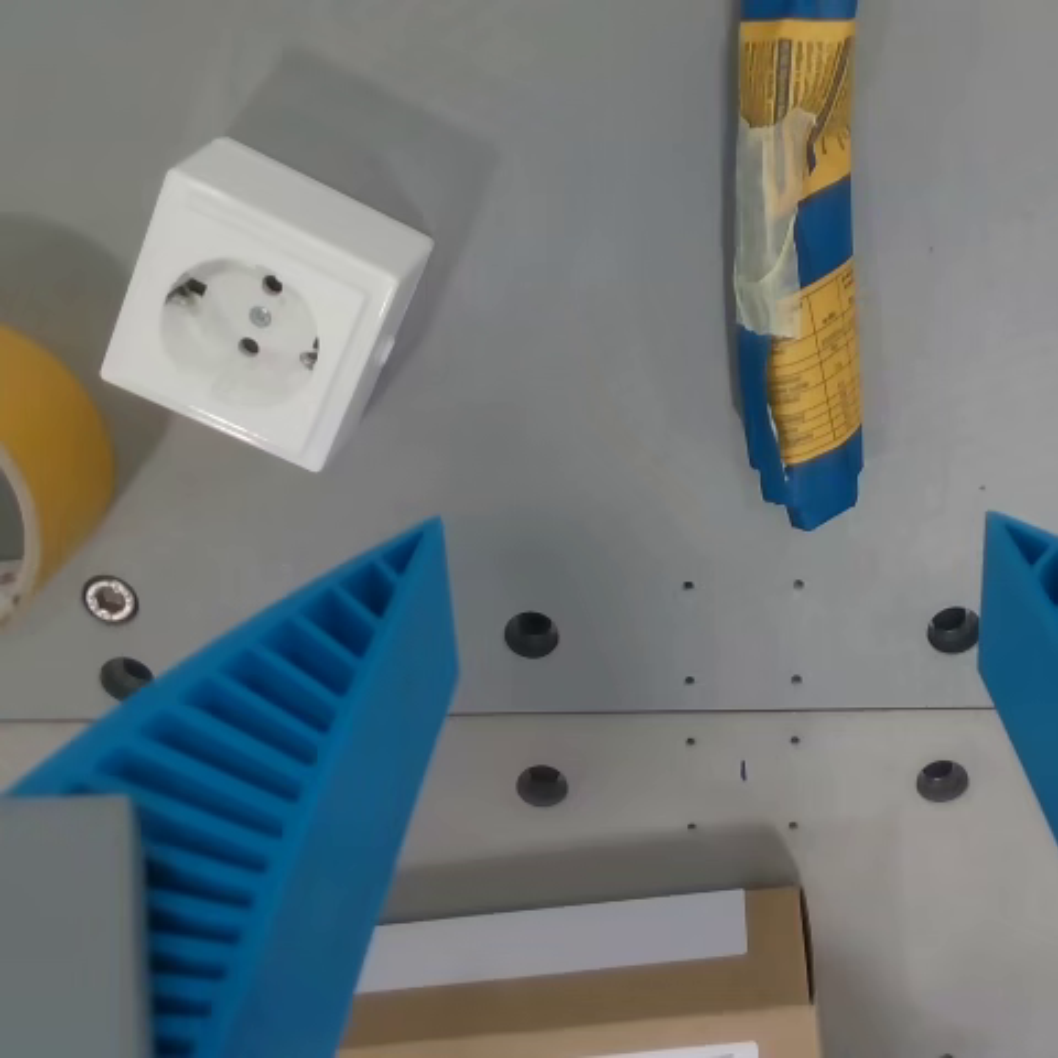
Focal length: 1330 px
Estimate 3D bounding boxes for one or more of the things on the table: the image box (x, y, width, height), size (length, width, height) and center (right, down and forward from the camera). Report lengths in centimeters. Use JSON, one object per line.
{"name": "white power socket", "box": [101, 139, 331, 330], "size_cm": [6.4, 6.3, 5.1], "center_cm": [-6.6, -6.2, 37.9]}

